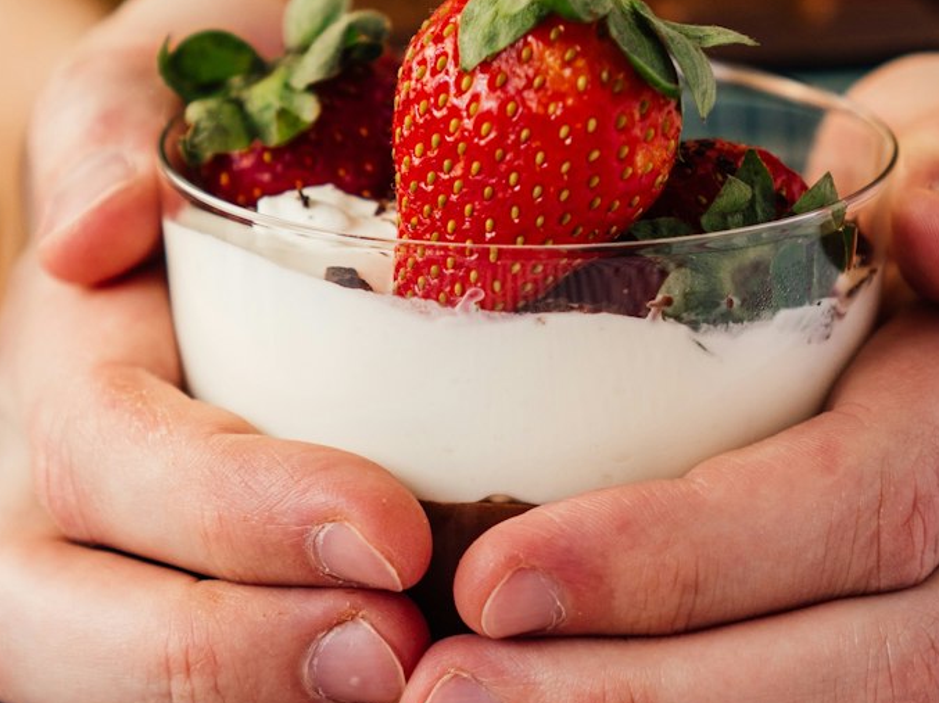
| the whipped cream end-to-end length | 83 millimetres |
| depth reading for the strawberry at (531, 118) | 346 millimetres |
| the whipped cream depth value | 347 millimetres |
